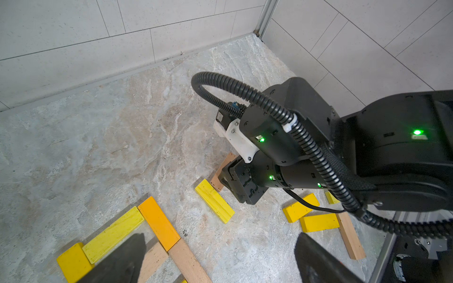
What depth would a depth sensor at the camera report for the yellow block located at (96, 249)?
Roughly 245 millimetres

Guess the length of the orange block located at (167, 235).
Roughly 87 millimetres

